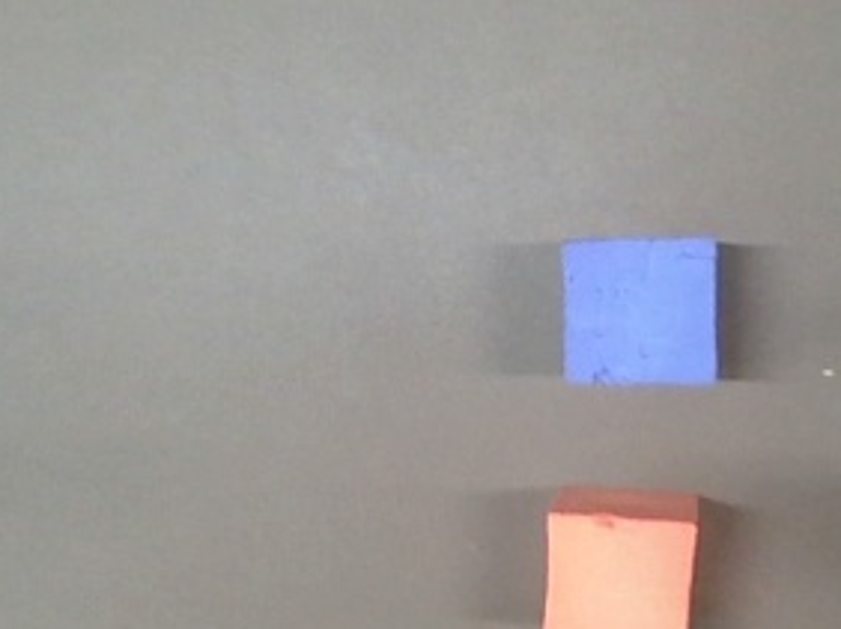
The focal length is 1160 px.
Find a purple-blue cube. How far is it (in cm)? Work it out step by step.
Pixel: (639, 296)
Opposite edges: (565, 311), (717, 311)
Span in pixels = 717 - 565 = 152 px
True span ~ 6.1 cm
Depth = focal length * true span / span in pixels = 1160 * 6.1 / 152 = 46.6 cm
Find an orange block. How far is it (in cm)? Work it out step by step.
Pixel: (621, 570)
Opposite edges: (551, 569), (694, 580)
Span in pixels = sqrt((694 - 551)**2 + (580 - 569)**2) = 143 px
True span ~ 5.9 cm
Depth = focal length * true span / span in pixels = 1160 * 5.9 / 143 = 47.9 cm
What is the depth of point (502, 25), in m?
0.516
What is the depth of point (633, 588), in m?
0.480
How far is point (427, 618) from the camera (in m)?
0.552
